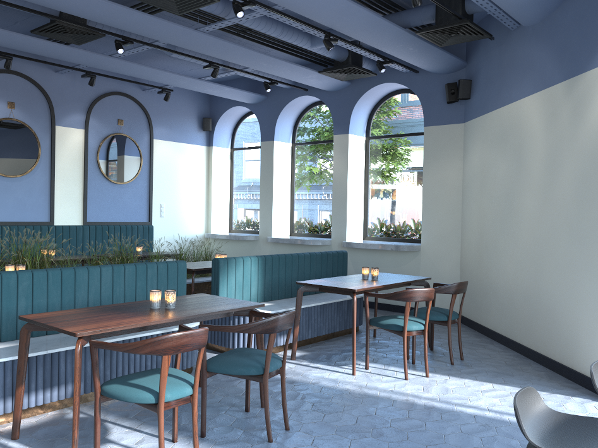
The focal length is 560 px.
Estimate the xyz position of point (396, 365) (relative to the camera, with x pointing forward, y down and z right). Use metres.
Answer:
(5.30, 1.33, 0.92)

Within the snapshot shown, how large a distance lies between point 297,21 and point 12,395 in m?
4.41

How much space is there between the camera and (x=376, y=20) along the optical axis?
19.1 ft

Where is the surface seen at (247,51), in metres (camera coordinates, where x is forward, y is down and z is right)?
(7.04, -2.17, -0.64)

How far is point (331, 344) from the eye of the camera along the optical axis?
606 cm

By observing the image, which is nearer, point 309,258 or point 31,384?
point 31,384

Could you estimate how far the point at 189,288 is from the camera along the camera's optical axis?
24.6ft

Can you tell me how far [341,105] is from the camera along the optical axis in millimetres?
8865

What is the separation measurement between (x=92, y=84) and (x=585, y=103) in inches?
264

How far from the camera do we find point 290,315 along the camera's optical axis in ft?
11.6

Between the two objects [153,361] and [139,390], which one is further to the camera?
[153,361]

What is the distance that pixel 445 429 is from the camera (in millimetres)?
3726

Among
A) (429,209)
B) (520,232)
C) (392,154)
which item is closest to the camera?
(520,232)

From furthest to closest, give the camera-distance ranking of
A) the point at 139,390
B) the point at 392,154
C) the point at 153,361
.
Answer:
the point at 392,154
the point at 153,361
the point at 139,390

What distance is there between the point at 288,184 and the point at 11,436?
7.21m

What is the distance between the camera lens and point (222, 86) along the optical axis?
29.8 feet

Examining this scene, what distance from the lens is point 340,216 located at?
8881mm

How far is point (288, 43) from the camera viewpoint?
7.80m

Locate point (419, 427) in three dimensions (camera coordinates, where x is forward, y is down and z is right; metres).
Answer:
(3.75, 1.36, 0.81)

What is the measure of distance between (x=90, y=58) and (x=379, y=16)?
3.95 meters

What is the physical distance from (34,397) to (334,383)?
228cm

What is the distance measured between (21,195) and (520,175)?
22.3 ft
